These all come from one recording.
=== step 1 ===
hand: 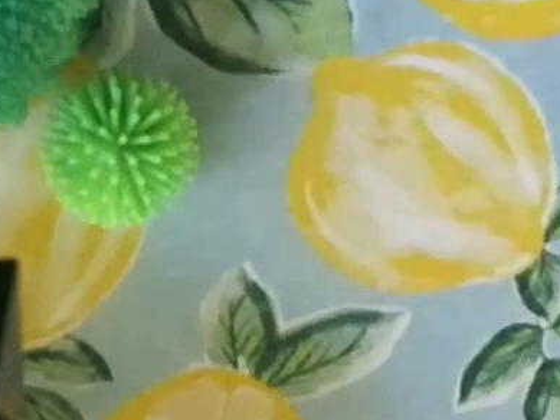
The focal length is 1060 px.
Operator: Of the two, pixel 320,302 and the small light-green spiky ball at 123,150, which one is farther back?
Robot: Pixel 320,302
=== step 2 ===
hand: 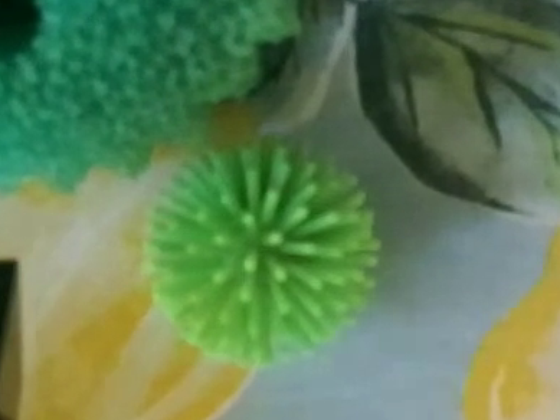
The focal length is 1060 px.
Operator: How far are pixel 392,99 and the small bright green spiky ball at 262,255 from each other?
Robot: 3.8 cm
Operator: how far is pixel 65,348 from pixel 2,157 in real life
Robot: 6.5 cm
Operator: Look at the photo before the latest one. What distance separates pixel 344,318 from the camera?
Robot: 31.7 cm
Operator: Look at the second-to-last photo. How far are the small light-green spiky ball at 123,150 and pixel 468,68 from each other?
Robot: 9.7 cm
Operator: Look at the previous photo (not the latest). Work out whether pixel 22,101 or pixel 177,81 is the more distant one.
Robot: Pixel 177,81
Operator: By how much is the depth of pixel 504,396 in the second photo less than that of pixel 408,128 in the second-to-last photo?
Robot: 7.6 cm
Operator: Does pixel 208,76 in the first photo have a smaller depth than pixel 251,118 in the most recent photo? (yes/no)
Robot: No
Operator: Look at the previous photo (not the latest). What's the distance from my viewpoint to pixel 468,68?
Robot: 28.5 cm
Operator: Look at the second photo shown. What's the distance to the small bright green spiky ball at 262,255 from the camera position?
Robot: 17.3 cm
